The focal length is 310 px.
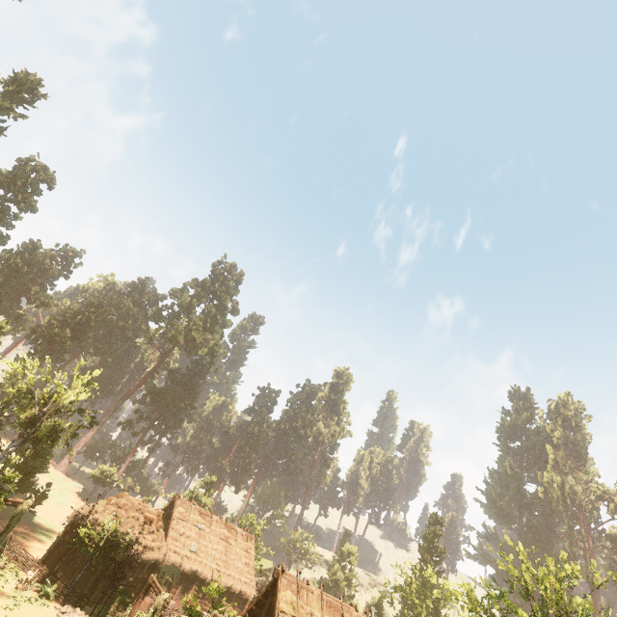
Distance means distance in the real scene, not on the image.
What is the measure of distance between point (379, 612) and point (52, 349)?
215 ft

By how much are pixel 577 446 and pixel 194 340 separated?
94154 millimetres

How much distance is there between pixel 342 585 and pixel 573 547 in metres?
49.3

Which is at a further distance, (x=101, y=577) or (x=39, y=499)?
(x=39, y=499)

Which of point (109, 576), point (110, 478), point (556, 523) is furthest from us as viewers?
point (556, 523)

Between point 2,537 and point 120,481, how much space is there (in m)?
38.9

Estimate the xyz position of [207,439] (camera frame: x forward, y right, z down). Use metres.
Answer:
(74.56, -24.35, 31.57)

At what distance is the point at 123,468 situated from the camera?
56.3 meters

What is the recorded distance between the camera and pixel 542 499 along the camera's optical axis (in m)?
74.3

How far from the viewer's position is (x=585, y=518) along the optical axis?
66.4m

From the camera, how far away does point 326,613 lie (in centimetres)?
2044

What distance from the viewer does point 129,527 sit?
83.8 feet

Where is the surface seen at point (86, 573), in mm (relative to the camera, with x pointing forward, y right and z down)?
(24219, -17445, 20775)

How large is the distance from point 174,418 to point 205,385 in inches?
464

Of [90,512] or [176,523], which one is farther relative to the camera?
[176,523]

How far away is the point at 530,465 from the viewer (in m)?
79.2

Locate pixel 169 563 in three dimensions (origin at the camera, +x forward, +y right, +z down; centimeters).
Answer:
(2978, -1345, 2462)

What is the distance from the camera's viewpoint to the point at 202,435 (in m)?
73.9

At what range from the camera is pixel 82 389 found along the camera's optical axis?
33.0 m

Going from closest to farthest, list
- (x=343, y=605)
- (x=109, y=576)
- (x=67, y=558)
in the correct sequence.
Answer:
(x=343, y=605) < (x=109, y=576) < (x=67, y=558)

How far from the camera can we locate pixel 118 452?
77.9 meters

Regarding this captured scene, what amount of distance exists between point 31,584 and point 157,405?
46080 mm

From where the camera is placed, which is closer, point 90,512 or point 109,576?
point 109,576
